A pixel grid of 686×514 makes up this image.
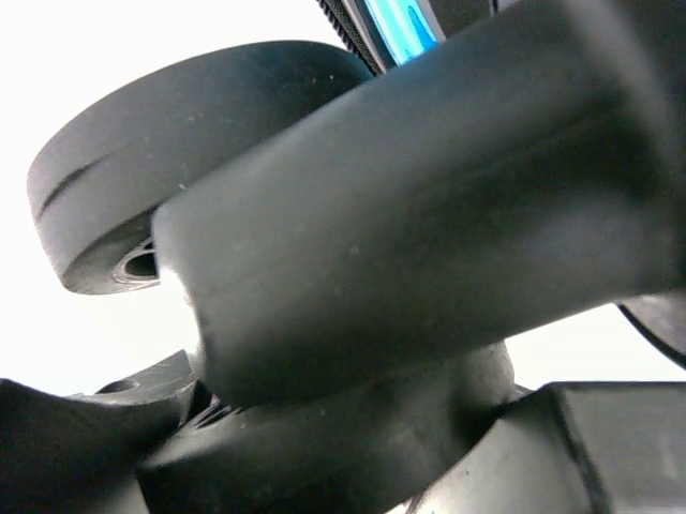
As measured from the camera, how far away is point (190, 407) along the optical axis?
36 millimetres

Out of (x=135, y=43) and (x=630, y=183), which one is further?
(x=135, y=43)

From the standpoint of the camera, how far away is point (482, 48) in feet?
0.12

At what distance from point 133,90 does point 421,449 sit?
0.05 meters

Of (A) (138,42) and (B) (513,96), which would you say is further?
(A) (138,42)

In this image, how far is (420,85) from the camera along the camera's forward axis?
0.126 ft

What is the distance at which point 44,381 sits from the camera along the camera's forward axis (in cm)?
27.6

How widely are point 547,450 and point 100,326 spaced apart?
29.4cm

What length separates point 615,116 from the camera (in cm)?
3.3

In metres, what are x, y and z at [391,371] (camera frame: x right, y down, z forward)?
(0.004, 0.011, 0.042)

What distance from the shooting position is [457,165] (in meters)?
0.04

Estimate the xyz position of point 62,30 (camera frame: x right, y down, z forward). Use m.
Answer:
(-0.141, -0.113, 0.203)

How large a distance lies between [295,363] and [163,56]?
0.22 m

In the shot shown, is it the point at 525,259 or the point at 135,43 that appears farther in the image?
the point at 135,43

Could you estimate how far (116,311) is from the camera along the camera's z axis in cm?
26.2

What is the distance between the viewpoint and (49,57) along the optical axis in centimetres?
20.7

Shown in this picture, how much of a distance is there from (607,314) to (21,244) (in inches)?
13.67

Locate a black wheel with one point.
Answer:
(162, 161)
